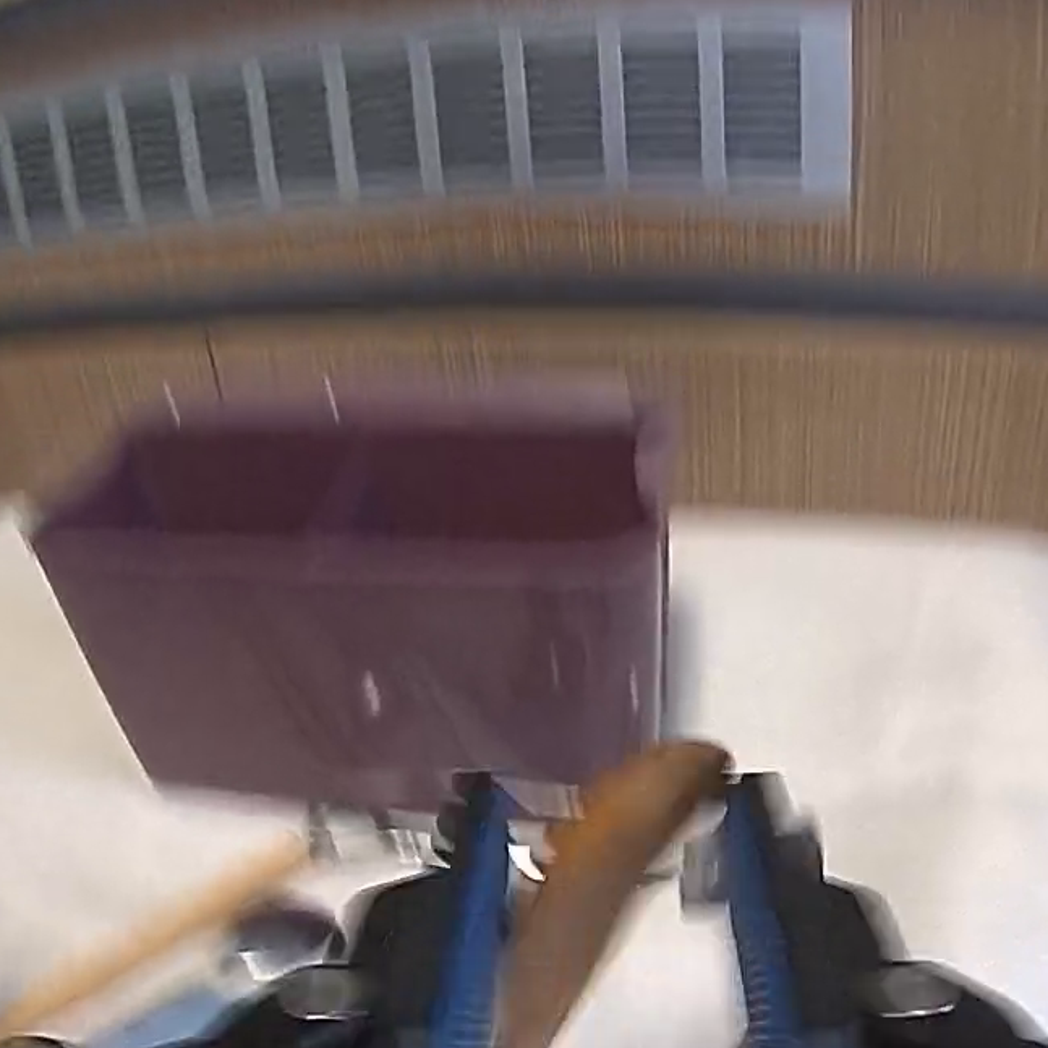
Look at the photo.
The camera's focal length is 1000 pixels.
Tell me how wide the purple divided utensil caddy is.
5 inches

Which lies at the greater depth: the vent grille at pixel <651, 96> or the purple divided utensil caddy?
the vent grille

